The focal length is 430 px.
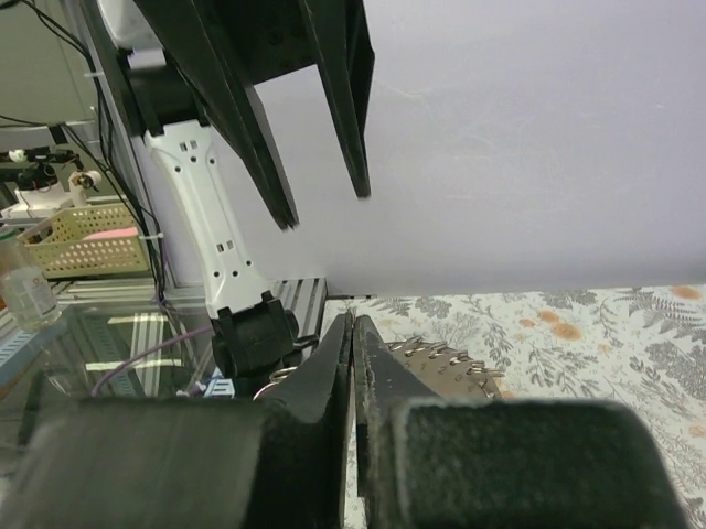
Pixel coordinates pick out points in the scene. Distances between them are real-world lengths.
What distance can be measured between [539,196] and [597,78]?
0.187 m

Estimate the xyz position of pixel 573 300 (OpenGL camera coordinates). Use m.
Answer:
(0.344, -0.049, -0.683)

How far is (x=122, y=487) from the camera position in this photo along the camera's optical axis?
0.099ft

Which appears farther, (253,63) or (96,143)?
(96,143)

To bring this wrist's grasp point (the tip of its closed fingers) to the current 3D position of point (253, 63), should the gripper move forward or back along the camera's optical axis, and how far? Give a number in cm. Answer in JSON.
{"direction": "forward", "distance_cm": 3.1}

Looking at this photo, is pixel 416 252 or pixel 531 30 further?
pixel 416 252

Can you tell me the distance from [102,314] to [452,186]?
65.3 cm

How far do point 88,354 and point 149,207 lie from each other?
0.835 feet

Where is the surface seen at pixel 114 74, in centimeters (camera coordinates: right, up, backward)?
(-21.9, 17.6, -38.5)

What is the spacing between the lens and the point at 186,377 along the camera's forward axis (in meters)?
0.591

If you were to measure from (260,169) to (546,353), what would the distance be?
1.778 feet

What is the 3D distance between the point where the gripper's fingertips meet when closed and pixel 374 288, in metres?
0.660

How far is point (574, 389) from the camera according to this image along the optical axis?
518mm

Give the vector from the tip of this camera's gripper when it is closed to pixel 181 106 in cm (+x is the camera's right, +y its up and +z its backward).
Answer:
(-16.8, 17.5, -26.2)

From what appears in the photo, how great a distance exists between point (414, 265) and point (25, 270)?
636 mm

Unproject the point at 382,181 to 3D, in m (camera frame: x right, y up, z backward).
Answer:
(0.041, 0.145, -0.708)

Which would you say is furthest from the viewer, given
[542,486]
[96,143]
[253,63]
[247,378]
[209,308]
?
[96,143]

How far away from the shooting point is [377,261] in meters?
0.782

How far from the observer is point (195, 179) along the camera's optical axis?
0.419m

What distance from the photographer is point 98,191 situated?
1194 mm

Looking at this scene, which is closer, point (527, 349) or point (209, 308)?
point (209, 308)

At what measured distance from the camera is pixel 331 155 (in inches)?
27.23

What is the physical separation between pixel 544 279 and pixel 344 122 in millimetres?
731

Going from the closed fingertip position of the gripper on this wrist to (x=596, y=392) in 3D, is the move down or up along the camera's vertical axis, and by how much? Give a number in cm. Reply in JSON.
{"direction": "down", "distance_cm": 12.9}

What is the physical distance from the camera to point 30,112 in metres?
2.119

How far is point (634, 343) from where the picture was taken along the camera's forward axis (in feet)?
1.920

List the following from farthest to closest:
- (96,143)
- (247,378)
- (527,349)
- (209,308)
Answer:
(96,143), (527,349), (247,378), (209,308)
